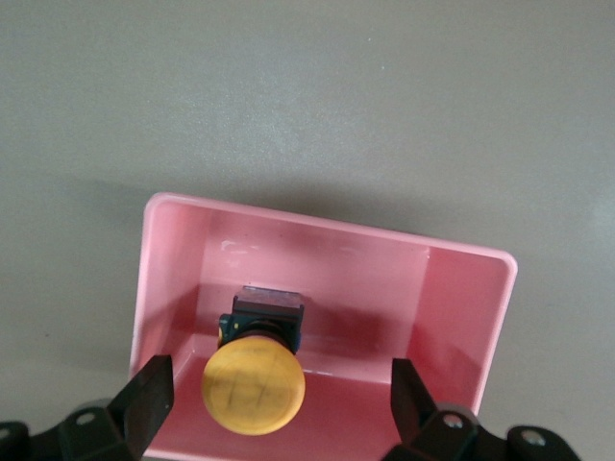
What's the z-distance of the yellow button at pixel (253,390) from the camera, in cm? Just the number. 13.5
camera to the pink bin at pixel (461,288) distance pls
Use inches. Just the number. 7.0
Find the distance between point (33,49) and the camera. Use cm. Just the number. 18.9
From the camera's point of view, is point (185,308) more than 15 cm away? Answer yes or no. yes
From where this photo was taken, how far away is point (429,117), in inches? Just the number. 8.0
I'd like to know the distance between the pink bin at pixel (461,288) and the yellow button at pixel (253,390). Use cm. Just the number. 10.8
